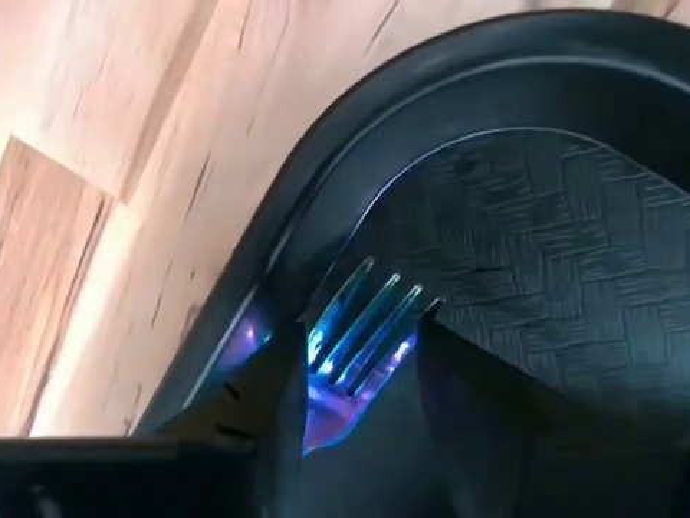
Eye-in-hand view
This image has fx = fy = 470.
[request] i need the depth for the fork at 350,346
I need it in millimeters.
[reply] Approximately 133 mm.
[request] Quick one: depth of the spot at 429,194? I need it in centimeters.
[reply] Approximately 12.3 cm.
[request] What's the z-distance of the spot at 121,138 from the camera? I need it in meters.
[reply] Approximately 0.135 m.
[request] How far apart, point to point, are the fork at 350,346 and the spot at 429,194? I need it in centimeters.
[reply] Approximately 4.7 cm.
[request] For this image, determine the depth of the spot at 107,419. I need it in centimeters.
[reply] Approximately 15.1 cm.
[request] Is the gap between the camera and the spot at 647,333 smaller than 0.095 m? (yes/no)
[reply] No.
